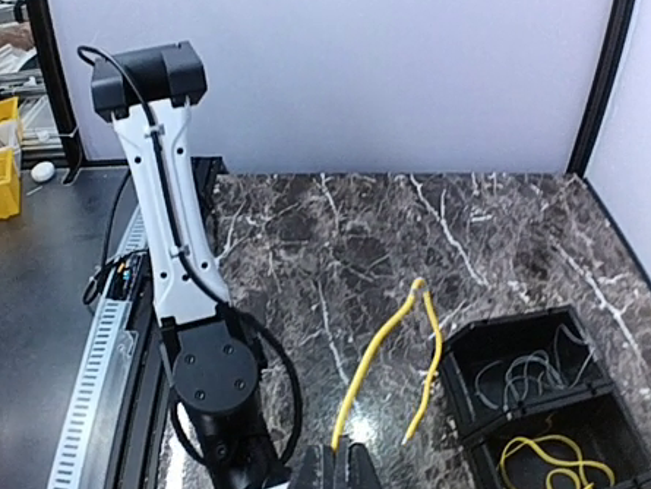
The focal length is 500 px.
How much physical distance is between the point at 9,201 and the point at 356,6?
67.9 cm

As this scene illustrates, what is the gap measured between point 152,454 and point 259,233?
382mm

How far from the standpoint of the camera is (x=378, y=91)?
2.754 ft

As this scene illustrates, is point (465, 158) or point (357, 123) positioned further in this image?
point (465, 158)

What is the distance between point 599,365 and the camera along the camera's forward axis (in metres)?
0.500

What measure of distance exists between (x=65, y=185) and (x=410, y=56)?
26.50 inches

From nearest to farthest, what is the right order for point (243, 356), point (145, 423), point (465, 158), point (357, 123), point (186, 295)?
point (243, 356) < point (186, 295) < point (145, 423) < point (357, 123) < point (465, 158)

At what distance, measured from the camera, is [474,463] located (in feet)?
1.538

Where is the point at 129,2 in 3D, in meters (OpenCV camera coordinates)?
(-0.321, -0.387, 0.704)

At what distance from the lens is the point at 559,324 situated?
570 millimetres

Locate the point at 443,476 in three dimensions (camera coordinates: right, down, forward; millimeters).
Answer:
(126, 251, 493)

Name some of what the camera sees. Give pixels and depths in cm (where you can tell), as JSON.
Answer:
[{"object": "yellow cable", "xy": [550, 464]}, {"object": "tray", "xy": [542, 371], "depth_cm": 57.7}]

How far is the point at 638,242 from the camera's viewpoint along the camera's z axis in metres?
0.761

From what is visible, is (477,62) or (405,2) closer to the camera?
(405,2)

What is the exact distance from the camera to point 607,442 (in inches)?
18.81

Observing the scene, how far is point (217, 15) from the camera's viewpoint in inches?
28.85

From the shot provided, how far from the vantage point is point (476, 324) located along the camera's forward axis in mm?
551

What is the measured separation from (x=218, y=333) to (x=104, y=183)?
25.50 inches
